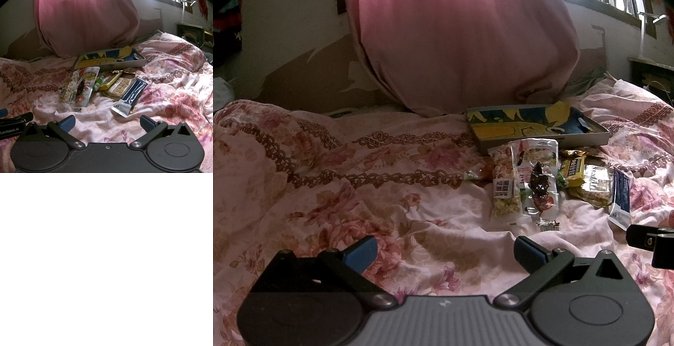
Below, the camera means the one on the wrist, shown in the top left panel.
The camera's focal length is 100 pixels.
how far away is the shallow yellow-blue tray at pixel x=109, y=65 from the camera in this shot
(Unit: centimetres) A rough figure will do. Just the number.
42

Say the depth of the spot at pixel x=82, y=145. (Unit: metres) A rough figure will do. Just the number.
0.06

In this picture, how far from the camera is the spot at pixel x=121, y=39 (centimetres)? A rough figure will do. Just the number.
69

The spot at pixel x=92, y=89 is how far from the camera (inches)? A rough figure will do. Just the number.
13

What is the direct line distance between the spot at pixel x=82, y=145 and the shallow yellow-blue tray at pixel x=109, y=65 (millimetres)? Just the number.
398

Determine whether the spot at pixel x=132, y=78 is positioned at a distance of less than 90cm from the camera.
yes

